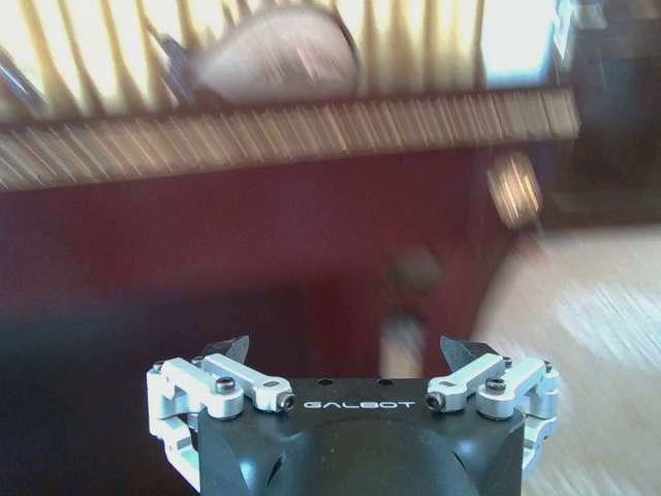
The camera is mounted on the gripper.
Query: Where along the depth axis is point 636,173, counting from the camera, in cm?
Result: about 180.1 cm
